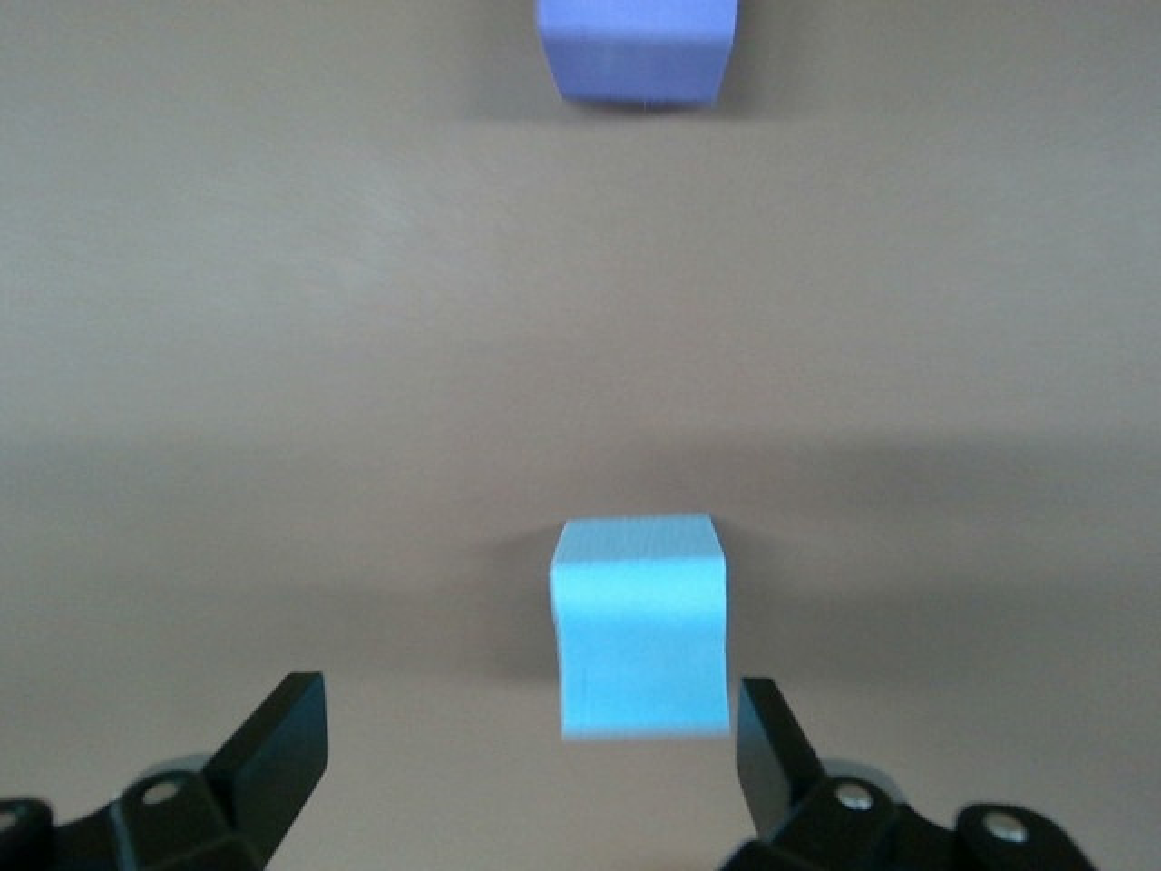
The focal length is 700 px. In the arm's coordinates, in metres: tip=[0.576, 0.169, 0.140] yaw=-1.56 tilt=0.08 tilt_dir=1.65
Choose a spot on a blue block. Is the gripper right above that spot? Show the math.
Blue block: pixel (639, 581)
Going straight down, the gripper lands at: (565, 603)
Error right in the image ≈ 0.023 m
Error up in the image ≈ 0.007 m
Image right, in the arm's axes = (cos(yaw), sin(yaw)) = (cos(-1.56), sin(-1.56)) = (0.011, -1.000)
Image up, in the arm's axes = (-sin(yaw), cos(yaw)) = (1.000, 0.011)
Move = error right × image right + error up × image up = 0.023 × (0.011, -1.000) + 0.007 × (1.000, 0.011) = (0.007, -0.023) m
Target = tip + move = (0.576, 0.169) + (0.007, -0.023) = (0.583, 0.146) m
Length of the move = √(0.007² + (-0.023)²) = 0.024 m
Lined up (within 0.02 m)? 0.024 ≥ 0.02, so no
